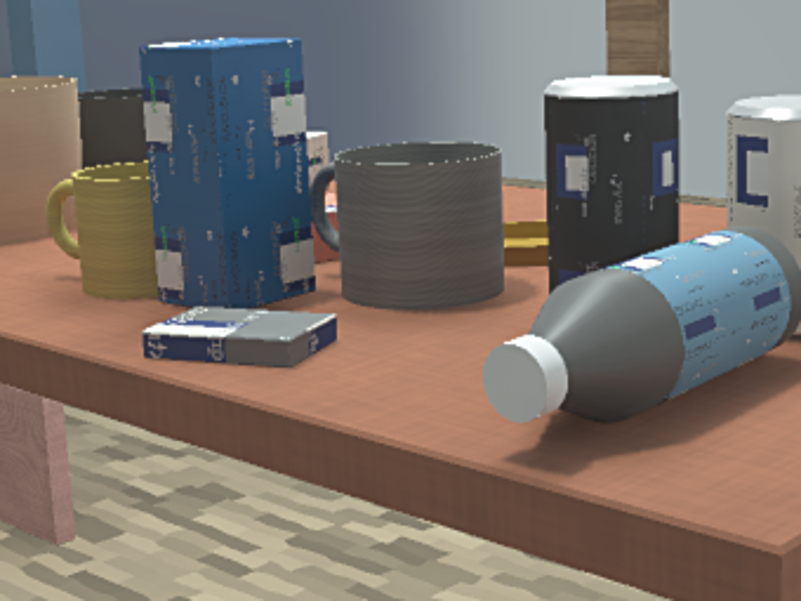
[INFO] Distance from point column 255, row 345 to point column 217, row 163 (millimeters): 131
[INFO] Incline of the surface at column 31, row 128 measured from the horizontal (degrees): 89
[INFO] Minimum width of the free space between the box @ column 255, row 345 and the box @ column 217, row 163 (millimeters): 37
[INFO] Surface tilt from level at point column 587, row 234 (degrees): 90
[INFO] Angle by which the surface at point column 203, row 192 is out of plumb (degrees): 0
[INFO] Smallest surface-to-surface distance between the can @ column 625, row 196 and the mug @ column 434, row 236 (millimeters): 53
